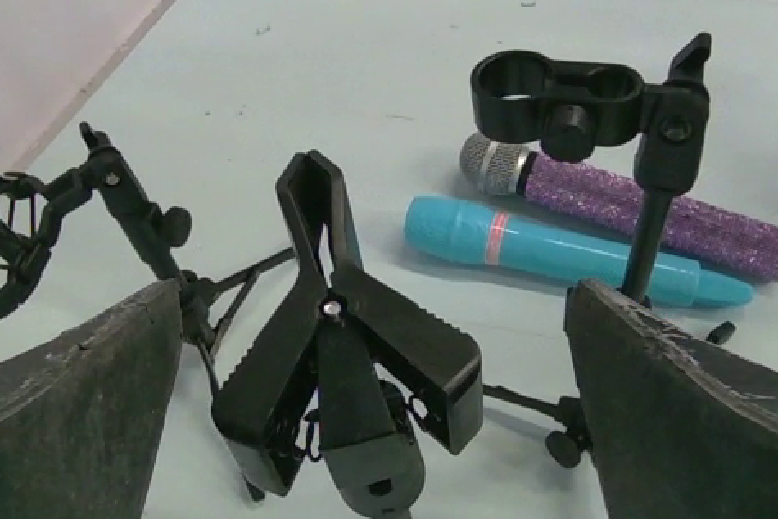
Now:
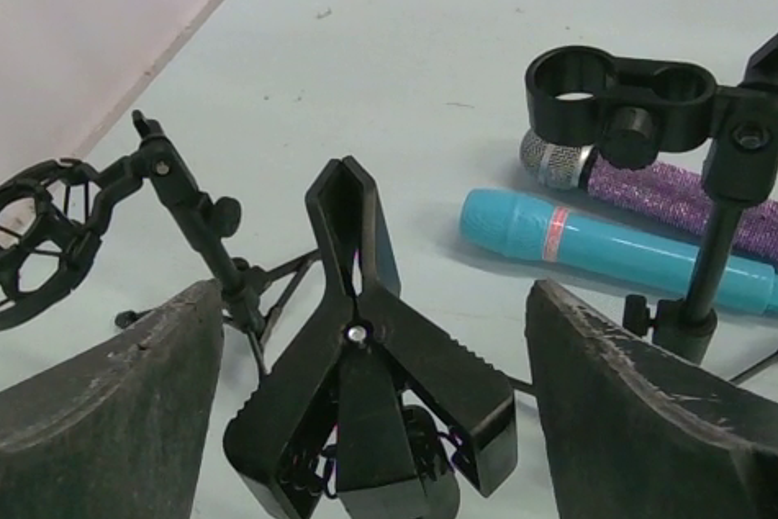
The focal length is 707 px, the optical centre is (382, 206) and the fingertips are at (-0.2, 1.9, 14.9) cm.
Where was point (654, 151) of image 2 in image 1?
[590, 145]
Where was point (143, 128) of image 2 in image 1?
[91, 140]
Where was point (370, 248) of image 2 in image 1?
[340, 229]
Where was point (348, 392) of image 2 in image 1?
[326, 361]
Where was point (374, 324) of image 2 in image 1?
[347, 299]
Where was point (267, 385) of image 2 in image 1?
[251, 357]
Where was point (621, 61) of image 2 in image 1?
[558, 64]
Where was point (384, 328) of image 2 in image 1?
[357, 301]
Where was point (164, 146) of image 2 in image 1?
[113, 157]
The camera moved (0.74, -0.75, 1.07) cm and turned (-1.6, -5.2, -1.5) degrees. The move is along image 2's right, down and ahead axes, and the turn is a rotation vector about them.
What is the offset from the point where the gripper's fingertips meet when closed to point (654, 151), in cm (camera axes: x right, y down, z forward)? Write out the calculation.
In image 1: (590, 145)
Lens distortion: small
Without the rotation = (590, 145) rotated by (1.6, 5.2, 1.5) degrees = (664, 129)
Parallax in y = 129 - 151 = -22 px
Pixels from centre = 129 - 206 = -77 px
Depth = (focal length × move down - pixels from centre × move ahead) / parallax = (707 × (-0.75) - (-77) × 1.07) / (-22) = (-530.25 - (-82.39)) / (-22) = -447.86 / (-22) = 20.4 cm
Right of the camera = (x - centre x) × depth / focal length = (654 - 382) × 20.4 / 707 = 7.8 cm
Down from the camera = (y - centre y) × depth / focal length = (151 - 206) × 20.4 / 707 = -1.6 cm
From the fingertips = (right, down, depth) - fingertips = (7.8, -1.6, 20.4) - (-0.2, 1.9, 14.9) = (8.0, -3.5, 5.5) cm
Between the fingers? no
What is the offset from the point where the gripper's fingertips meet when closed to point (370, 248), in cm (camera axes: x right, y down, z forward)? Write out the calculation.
In image 1: (340, 229)
Lens distortion: small
Without the rotation = (340, 229) rotated by (1.6, 5.2, 1.5) degrees = (404, 209)
Parallax in y = 209 - 248 = -39 px
Pixels from centre = 209 - 206 = 3 px
Depth = (focal length × move down - pixels from centre × move ahead) / parallax = (707 × (-0.75) - 3 × 1.07) / (-39) = (-530.25 - 3.21) / (-39) = -533.46 / (-39) = 13.7 cm
Right of the camera = (x - centre x) × depth / focal length = (370 - 382) × 13.7 / 707 = -0.2 cm
Down from the camera = (y - centre y) × depth / focal length = (248 - 206) × 13.7 / 707 = 0.8 cm
From the fingertips = (right, down, depth) - fingertips = (-0.2, 0.8, 13.7) - (-0.2, 1.9, 14.9) = (0.0, -1.1, -1.2) cm
Between the fingers? maybe
